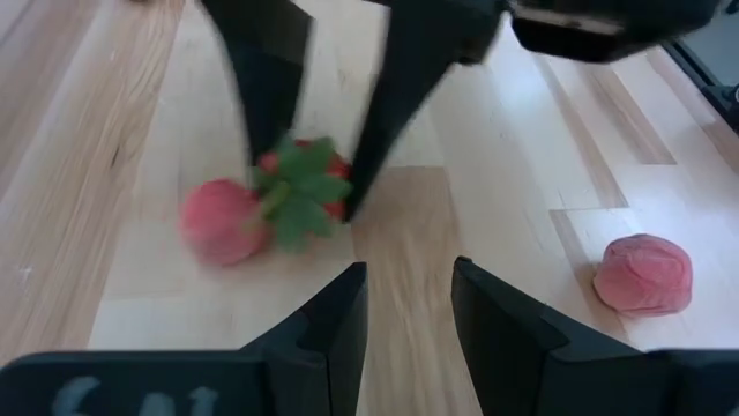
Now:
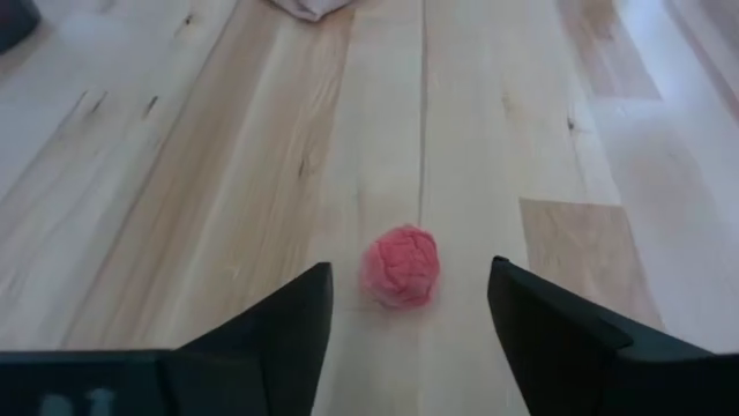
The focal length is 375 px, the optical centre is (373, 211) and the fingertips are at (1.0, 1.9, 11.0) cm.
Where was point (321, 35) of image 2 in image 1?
[149, 13]
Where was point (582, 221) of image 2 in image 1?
[405, 184]
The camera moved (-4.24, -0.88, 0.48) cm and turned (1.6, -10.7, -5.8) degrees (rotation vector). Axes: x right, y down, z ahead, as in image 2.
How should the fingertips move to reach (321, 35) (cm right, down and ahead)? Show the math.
Same point in image 1: (149, 13)
Lens distortion: small
Corrected for the turn = (149, 13) rotated by (-1.6, 10.7, 5.8) degrees = (256, 25)
Parallax in x = 256 - 321 = -65 px
Pixels from centre = 256 - 373 = -117 px
Depth = (focal length * move right - pixels from centre * move ahead) / parallax = (375 * (-4.24) - (-117) * 0.48) / (-65) = (-1590 - (-56.16)) / (-65) = -1533.84 / (-65) = 23.6 cm
Right of the camera = (x - centre x) * depth / focal length = (321 - 373) * 23.6 / 375 = -3.3 cm
Down from the camera = (y - centre y) * depth / focal length = (35 - 211) * 23.6 / 375 = -11.1 cm
From the fingertips = (right, down, depth) - fingertips = (-3.3, -11.1, 23.6) - (1.0, 1.9, 11.0) = (-4.3, -13.0, 12.6) cm
Between the fingers? no
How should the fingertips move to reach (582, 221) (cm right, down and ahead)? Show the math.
Same point in image 1: (405, 184)
Lens distortion: small
Corrected for the turn = (405, 184) rotated by (-1.6, 10.7, 5.8) degrees = (479, 201)
Parallax in x = 479 - 582 = -103 px
Pixels from centre = 479 - 373 = 106 px
Depth = (focal length * move right - pixels from centre * move ahead) / parallax = (375 * (-4.24) - 106 * 0.48) / (-103) = (-1590 - 50.88) / (-103) = -1640.88 / (-103) = 15.9 cm
Right of the camera = (x - centre x) * depth / focal length = (582 - 373) * 15.9 / 375 = 8.9 cm
Down from the camera = (y - centre y) * depth / focal length = (221 - 211) * 15.9 / 375 = 0.4 cm
From the fingertips = (right, down, depth) - fingertips = (8.9, 0.4, 15.9) - (1.0, 1.9, 11.0) = (7.9, -1.5, 4.9) cm
Between the fingers? no
